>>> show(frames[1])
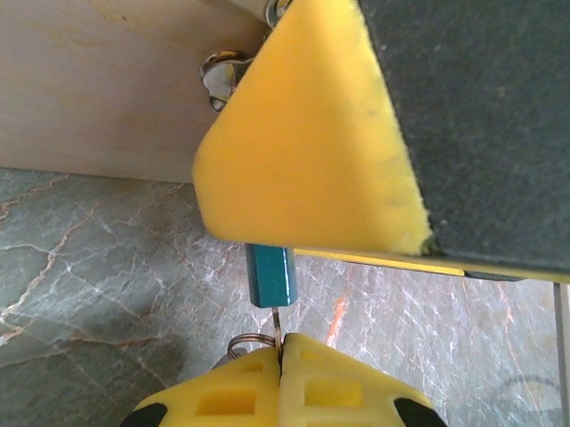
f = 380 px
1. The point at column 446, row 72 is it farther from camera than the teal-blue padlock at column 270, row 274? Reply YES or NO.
NO
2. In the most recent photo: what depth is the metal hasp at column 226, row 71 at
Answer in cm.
7.8
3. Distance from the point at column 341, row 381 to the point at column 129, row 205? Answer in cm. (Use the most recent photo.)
8.3
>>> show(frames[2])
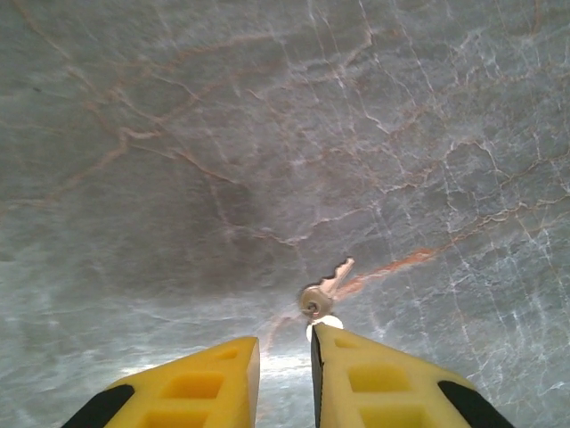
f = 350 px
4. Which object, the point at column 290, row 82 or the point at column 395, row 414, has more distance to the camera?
point at column 290, row 82
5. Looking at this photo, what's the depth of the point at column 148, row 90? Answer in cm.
13.1
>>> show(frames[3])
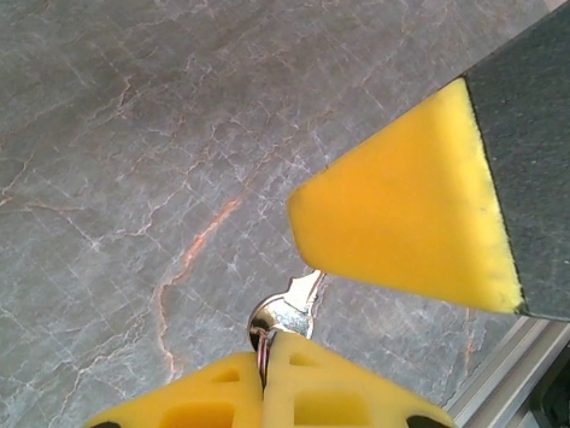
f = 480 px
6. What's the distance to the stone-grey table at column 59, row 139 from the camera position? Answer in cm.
24.3
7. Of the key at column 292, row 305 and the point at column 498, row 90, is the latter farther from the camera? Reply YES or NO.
NO
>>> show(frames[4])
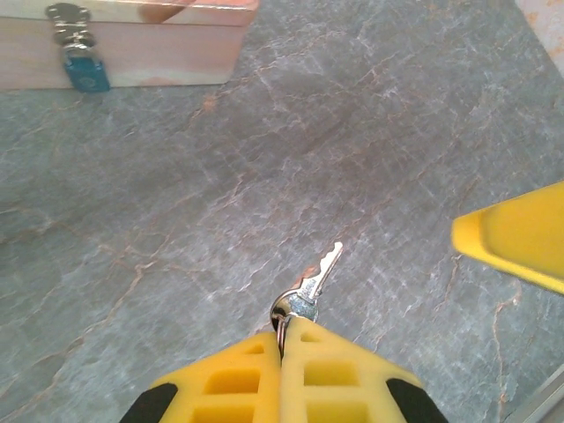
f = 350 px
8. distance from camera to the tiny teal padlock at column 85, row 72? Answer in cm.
24.0
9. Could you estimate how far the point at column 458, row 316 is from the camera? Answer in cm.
32.2
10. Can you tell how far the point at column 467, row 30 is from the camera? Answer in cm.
47.9
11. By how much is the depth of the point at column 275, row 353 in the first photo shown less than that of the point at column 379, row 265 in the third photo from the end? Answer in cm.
6.7
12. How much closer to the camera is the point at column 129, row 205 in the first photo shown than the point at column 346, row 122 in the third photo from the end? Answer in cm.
2.7
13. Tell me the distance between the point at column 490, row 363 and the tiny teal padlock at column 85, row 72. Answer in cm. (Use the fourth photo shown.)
41.5
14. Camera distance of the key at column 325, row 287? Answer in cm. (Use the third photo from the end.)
14.7
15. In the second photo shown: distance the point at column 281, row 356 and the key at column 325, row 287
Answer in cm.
3.4
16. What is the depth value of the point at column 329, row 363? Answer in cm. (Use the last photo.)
7.1
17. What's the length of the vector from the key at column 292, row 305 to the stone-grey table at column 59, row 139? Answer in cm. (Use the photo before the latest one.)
19.5
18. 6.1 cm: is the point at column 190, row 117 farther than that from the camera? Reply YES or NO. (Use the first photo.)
YES
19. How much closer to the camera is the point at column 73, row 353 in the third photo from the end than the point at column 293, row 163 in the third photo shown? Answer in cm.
18.9
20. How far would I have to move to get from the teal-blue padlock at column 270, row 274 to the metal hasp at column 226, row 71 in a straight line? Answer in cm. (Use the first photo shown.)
4.3
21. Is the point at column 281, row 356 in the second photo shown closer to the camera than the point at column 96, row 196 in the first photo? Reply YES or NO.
NO
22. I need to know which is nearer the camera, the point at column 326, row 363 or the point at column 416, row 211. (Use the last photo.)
point at column 326, row 363
